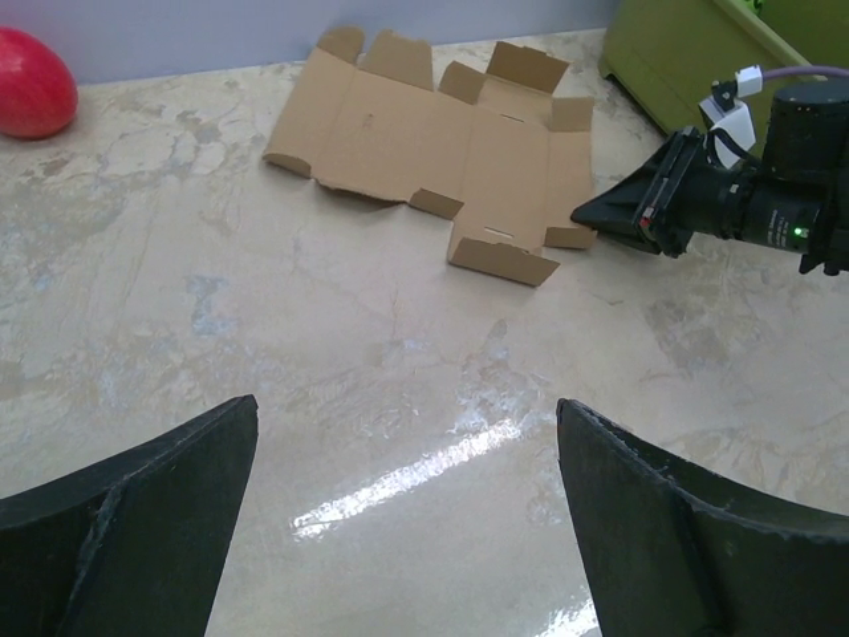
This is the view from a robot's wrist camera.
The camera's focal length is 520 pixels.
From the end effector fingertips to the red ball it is 442 millimeters.
